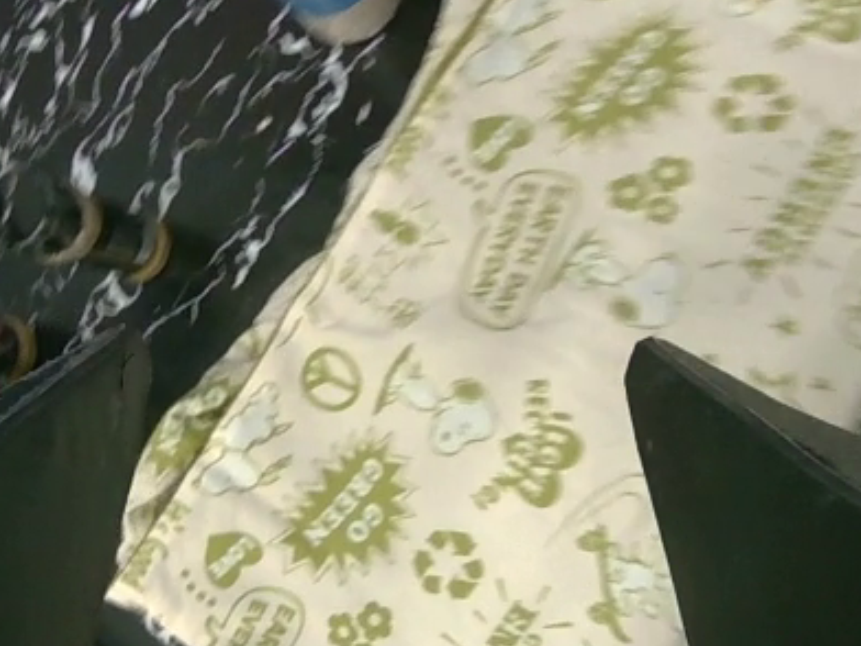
[INFO] required lateral move for the dark bottle located at <40, 218>: left
[INFO] gap fingertips the cream patterned cloth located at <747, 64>: 29.1 cm
[INFO] depth reading for the dark bottle located at <40, 218>: 38.6 cm
